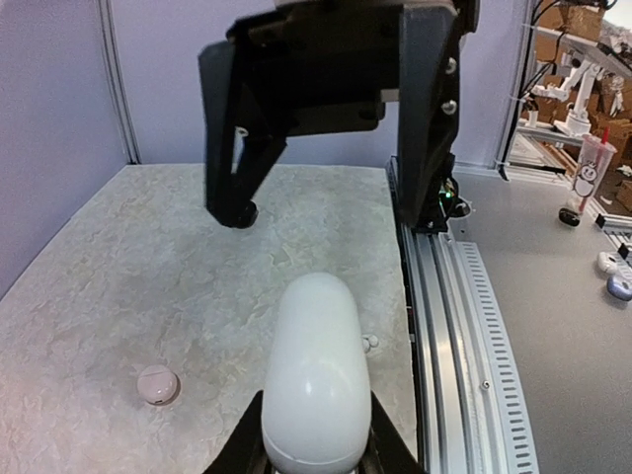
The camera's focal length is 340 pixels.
straight-line distance the spot at column 285, row 65 to the spot at column 434, row 154 (cm) = 7.7
dist the spot at column 371, row 275 to the spot at column 149, row 274 (cm) = 35.4
the spot at column 149, row 274 camera distance (cm) = 49.9
camera depth of the spot at column 285, row 65 (cm) = 13.9
the spot at column 371, row 275 camera range (cm) = 49.9
